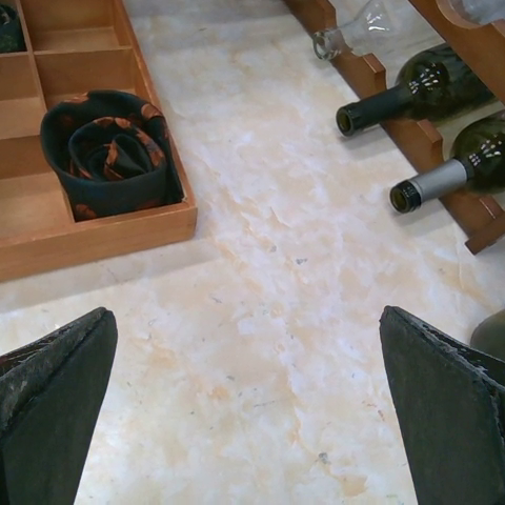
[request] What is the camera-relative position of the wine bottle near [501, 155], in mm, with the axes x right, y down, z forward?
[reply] (221, -92, 415)
